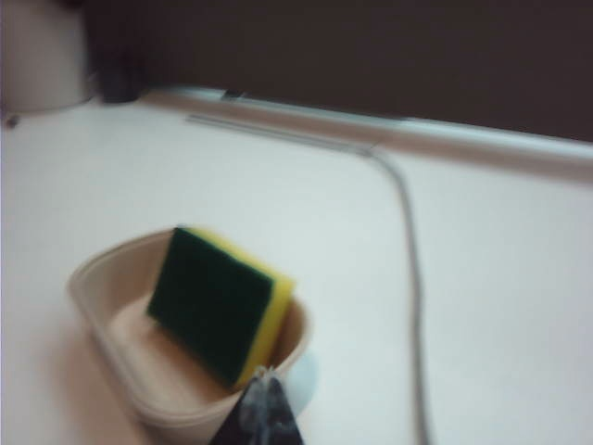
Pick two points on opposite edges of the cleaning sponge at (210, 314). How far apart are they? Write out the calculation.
Real size: about 7.7 cm
Edge pixels: (189, 352), (245, 253)
Apparent size = sqrt((245 - 189)^2 + (352 - 253)^2) = 114 px
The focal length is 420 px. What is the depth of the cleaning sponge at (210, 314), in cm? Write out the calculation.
Distance from the camera = focal length * real size / apparent size = 420 * 7.7 / 114 = 28.4 cm
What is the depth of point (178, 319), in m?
0.300
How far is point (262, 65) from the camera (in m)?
0.819
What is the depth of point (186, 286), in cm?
30.1
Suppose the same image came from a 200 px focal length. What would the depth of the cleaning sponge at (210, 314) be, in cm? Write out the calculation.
Distance from the camera = focal length * real size / apparent size = 200 * 7.7 / 114 = 13.5 cm
